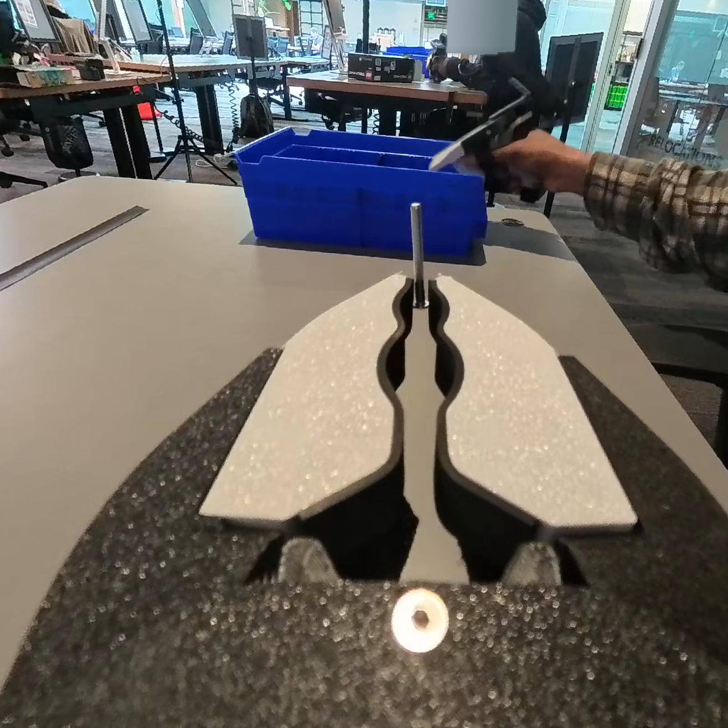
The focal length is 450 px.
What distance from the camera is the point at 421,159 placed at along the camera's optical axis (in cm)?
63.4

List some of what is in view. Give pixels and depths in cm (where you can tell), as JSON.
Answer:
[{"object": "grey table", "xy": [95, 358], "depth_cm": 36.3}, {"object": "tripod", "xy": [175, 105]}]

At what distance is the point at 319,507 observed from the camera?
0.069 meters

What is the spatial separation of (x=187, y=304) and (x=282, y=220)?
0.171 m

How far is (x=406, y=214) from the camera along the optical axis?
1.646 feet

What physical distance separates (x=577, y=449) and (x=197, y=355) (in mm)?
336

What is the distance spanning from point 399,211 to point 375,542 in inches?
14.85

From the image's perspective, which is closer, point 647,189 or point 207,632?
point 207,632

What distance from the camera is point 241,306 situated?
426 millimetres

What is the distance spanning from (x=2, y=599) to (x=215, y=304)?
0.848ft

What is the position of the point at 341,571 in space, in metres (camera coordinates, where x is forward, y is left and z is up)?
(0.226, 0.008, -0.095)

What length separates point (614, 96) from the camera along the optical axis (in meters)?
4.010

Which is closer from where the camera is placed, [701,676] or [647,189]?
[701,676]

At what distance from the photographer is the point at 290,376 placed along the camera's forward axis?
91 millimetres

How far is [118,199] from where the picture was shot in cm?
67.1

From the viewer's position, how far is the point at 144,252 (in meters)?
0.522

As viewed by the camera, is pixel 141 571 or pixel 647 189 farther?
pixel 647 189

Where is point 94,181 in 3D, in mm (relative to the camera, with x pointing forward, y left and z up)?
(744, 420, 297)
